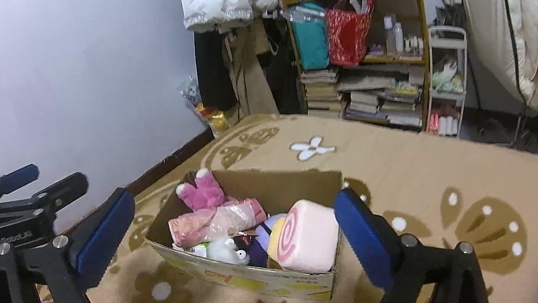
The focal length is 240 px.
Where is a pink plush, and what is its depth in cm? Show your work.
Pixel: (203, 191)
Edge pixels: (185, 204), (218, 182)
Span in pixels = √((218 − 185)² + (204 − 182)²) = 40 px
Real span ≈ 6.0 cm
Depth = focal length × real span / span in pixels = 240 × 6.0 / 40 = 36.0 cm
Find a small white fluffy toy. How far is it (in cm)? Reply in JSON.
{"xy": [226, 247], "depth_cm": 28.2}
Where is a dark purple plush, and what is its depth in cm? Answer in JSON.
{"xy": [261, 242], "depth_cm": 30.5}
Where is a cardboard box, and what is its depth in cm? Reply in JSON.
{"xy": [274, 178], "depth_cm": 32.9}
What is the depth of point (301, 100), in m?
1.32
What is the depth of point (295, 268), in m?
0.20
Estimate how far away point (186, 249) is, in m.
0.28
